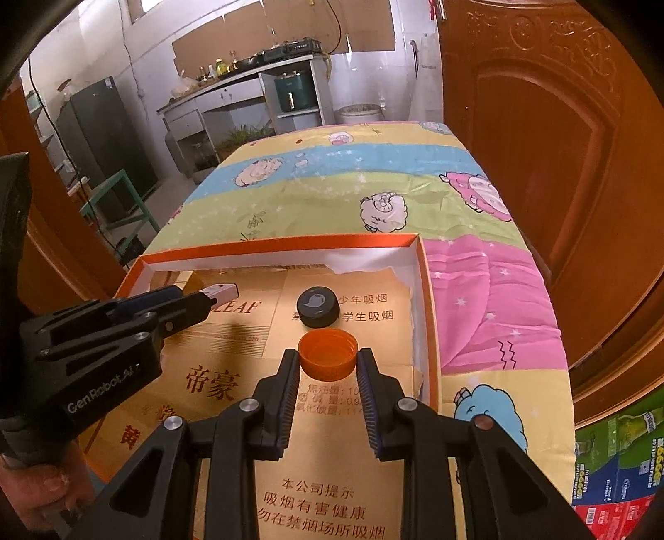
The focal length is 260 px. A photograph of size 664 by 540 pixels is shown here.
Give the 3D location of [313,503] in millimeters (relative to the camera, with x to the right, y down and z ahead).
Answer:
(-9, 116, 102)

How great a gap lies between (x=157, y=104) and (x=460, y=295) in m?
2.843

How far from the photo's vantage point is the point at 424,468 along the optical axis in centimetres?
4.9

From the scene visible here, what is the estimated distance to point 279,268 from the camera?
0.729 ft

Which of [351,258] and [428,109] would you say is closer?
[351,258]

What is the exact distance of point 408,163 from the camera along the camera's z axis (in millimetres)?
315

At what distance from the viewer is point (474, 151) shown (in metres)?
0.604

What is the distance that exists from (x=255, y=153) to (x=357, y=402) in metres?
0.512

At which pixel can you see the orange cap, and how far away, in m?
(327, 353), 0.123 m

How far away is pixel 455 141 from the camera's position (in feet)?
1.189

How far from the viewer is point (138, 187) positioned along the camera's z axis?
189.3 cm

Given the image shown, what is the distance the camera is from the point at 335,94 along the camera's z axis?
1.511 meters

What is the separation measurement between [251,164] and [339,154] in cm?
17.1

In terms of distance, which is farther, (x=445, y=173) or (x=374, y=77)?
(x=374, y=77)

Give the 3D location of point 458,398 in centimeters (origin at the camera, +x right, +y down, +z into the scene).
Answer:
(7.9, 6.7, 13.2)

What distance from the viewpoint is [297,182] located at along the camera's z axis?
324 millimetres

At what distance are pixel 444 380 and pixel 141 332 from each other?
16.6cm
